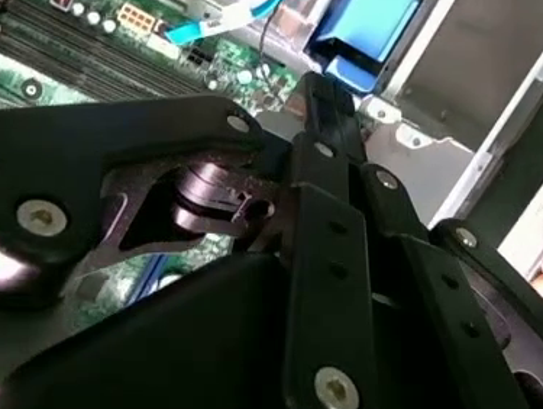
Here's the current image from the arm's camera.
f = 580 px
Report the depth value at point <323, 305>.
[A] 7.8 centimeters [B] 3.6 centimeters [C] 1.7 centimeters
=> A
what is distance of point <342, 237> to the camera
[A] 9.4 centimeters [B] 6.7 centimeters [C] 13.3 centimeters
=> A
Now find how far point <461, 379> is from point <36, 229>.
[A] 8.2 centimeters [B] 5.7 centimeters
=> B
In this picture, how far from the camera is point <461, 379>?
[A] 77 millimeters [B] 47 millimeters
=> A
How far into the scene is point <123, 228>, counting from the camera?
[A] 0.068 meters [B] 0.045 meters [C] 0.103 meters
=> C
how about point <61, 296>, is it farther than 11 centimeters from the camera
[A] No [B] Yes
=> A
